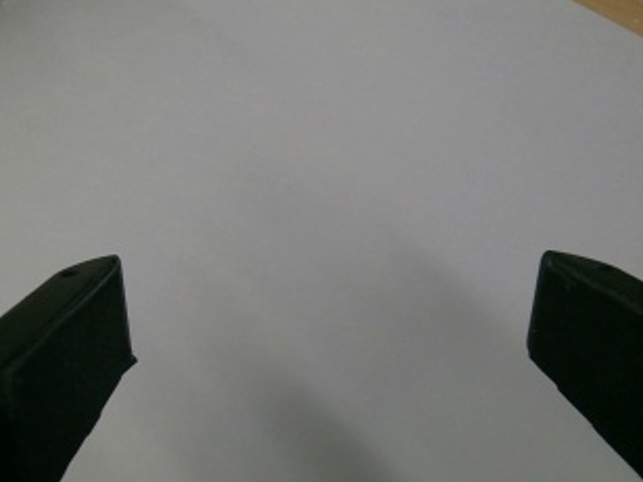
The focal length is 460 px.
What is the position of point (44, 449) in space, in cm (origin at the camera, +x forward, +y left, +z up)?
(6.1, 3.9, -3.0)

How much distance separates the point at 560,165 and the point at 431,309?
0.104 meters

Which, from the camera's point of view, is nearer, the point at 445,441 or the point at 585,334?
the point at 585,334

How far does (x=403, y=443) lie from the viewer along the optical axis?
0.512ft

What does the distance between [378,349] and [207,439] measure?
68 millimetres

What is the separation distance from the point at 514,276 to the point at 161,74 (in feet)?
0.618

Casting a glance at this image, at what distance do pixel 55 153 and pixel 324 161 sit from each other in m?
0.119

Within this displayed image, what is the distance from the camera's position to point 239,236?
18.4 centimetres

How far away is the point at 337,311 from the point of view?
17.5 centimetres

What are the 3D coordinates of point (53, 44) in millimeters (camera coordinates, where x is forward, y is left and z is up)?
(221, 137, 100)

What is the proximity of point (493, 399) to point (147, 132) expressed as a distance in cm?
18.1

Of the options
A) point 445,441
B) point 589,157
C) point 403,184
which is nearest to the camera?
point 445,441

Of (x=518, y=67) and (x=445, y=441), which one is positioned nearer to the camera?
(x=445, y=441)

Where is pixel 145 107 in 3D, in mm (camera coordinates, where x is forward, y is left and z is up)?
(209, 84, 63)

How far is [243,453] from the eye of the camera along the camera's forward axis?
0.147 meters

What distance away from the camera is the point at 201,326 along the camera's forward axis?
16.5 centimetres

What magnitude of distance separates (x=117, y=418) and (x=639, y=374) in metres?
0.143

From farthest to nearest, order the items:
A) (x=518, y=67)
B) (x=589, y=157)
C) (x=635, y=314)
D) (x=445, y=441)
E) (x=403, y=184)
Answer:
(x=518, y=67)
(x=589, y=157)
(x=403, y=184)
(x=445, y=441)
(x=635, y=314)

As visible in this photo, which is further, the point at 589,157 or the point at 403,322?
the point at 589,157

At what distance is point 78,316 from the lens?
70mm

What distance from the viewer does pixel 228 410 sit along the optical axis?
15.3 centimetres

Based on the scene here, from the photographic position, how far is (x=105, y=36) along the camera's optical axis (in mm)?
228

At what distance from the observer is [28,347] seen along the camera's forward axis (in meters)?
0.059
